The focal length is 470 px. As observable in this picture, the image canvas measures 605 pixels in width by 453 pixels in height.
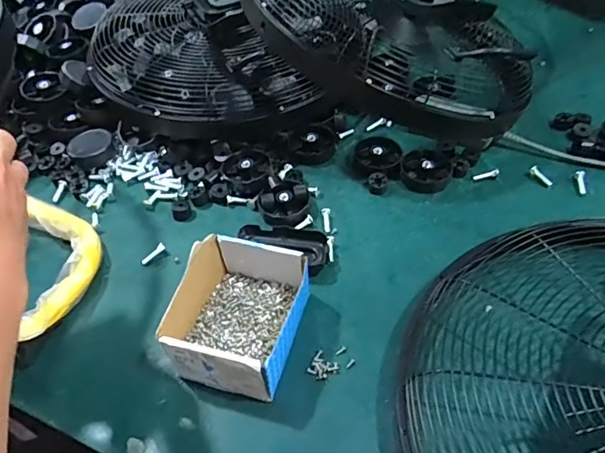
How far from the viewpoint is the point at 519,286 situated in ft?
1.641

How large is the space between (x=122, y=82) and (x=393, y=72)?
417mm

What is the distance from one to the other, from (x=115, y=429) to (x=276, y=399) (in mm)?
154

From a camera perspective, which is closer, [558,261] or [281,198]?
[558,261]

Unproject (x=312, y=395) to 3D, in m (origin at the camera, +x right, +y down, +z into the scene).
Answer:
(0.010, 0.162, 0.456)

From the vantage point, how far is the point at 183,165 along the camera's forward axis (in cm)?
67.1

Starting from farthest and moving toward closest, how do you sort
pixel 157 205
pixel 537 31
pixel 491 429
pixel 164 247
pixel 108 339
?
pixel 537 31 > pixel 157 205 > pixel 164 247 > pixel 108 339 > pixel 491 429

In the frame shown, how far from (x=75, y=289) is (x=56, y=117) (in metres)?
0.334

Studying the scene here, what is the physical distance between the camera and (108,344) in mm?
505

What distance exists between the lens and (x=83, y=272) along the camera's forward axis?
0.527 m

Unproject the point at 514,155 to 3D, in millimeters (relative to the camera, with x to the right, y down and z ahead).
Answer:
(293, -99, 663)

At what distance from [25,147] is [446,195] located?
61.1 cm

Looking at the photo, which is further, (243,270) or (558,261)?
(243,270)

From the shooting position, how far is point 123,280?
55.6 cm

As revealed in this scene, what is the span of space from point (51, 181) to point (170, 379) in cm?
36.9

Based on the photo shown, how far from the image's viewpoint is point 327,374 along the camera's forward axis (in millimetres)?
470

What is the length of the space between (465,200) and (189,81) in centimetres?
42.7

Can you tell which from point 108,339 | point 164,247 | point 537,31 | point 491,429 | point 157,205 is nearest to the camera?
point 491,429

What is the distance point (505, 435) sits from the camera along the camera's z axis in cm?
43.0

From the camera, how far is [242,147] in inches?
25.60

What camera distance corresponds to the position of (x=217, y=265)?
0.530m

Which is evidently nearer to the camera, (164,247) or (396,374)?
(396,374)

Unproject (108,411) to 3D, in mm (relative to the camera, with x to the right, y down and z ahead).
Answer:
(-188, 179, 457)
